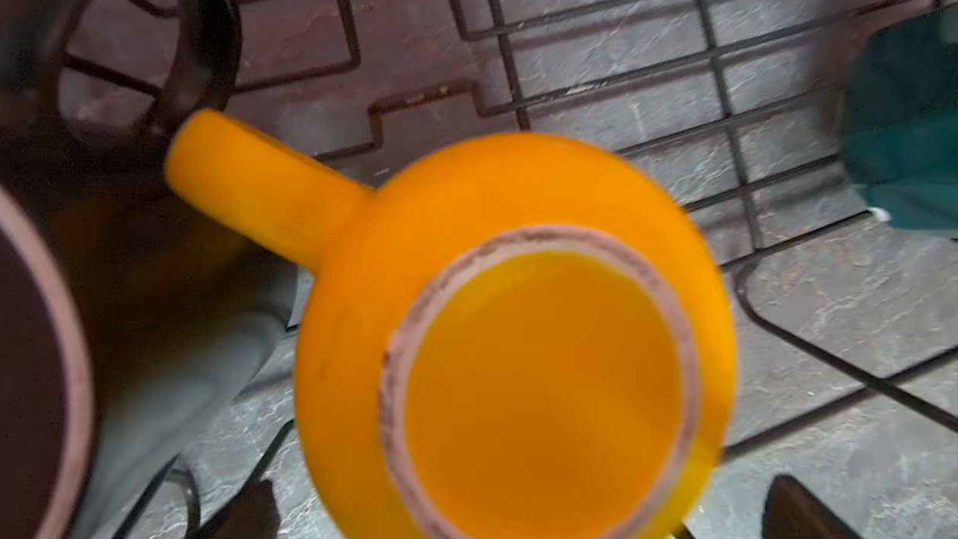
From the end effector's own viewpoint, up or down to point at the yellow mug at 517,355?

Up

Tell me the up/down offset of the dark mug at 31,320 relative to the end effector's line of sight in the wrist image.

4.4 centimetres up

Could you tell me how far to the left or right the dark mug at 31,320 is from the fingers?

6.6 centimetres to the left

